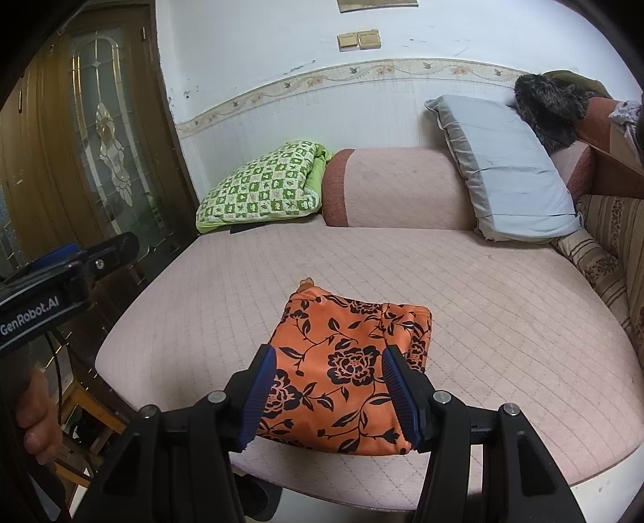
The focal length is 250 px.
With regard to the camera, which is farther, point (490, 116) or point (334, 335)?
point (490, 116)

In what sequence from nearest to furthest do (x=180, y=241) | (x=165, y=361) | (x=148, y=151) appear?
(x=165, y=361) → (x=148, y=151) → (x=180, y=241)

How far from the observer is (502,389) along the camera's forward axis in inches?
10.52

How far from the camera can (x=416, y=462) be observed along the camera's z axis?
218mm

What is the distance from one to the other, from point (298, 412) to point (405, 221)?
611 millimetres

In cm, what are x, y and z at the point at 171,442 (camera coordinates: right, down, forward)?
(-5.5, 5.7, 6.2)

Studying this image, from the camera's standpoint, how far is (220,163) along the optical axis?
1.120m

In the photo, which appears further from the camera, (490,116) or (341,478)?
(490,116)

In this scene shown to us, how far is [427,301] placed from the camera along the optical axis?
0.443m

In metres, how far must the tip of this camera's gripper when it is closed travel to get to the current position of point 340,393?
0.169

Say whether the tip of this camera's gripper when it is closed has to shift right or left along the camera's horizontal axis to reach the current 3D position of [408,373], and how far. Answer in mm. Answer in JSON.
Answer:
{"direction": "right", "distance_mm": 35}

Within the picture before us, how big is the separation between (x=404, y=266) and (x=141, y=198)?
1189 millimetres

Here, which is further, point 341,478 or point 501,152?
point 501,152

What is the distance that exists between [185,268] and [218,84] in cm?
91.8

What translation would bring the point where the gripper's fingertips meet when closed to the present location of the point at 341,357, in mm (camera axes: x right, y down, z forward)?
(19, 62, 184)

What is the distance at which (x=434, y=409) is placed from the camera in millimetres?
75

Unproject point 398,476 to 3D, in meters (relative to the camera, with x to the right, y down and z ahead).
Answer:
(0.082, 0.223, 0.210)

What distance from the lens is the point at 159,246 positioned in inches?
41.00

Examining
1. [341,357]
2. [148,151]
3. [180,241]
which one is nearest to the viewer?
[341,357]

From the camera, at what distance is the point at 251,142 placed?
0.996m

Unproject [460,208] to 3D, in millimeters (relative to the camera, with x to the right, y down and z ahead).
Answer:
(379, -206, 609)

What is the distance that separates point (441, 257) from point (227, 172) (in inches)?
44.14

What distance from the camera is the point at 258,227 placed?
826mm

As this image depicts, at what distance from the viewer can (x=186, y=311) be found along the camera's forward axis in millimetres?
521

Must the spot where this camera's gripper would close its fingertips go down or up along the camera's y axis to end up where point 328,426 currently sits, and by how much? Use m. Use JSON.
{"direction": "down", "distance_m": 0.121}

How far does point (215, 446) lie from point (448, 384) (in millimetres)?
339

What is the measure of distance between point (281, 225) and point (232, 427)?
0.792 metres
